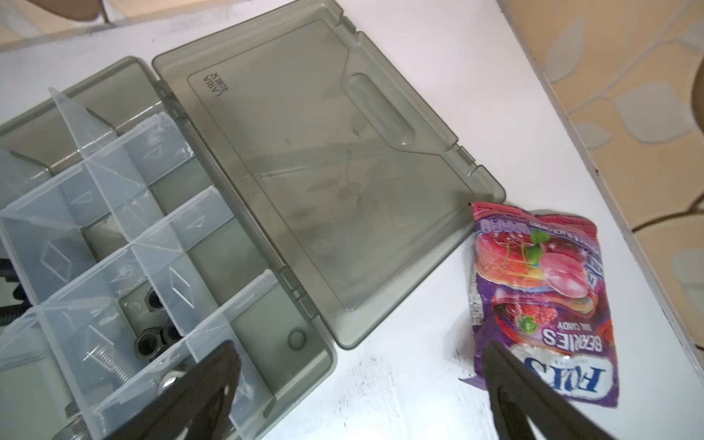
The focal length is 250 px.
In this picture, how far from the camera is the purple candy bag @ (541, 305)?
Seen from the camera, the purple candy bag @ (541, 305) lies at a depth of 18.6 centimeters.
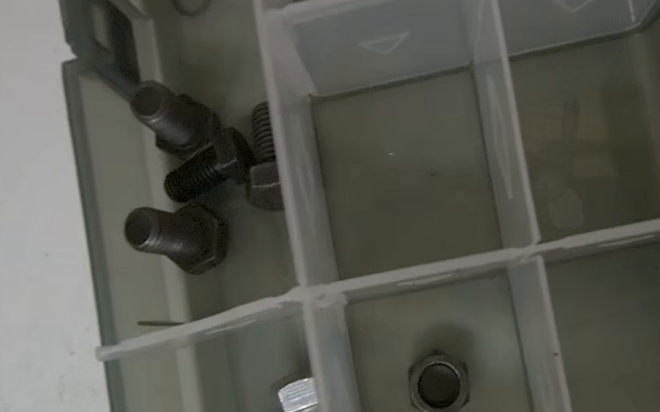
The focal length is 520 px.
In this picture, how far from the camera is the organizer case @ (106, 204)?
Seen from the camera, the organizer case @ (106, 204) lies at a depth of 17.3 centimeters.
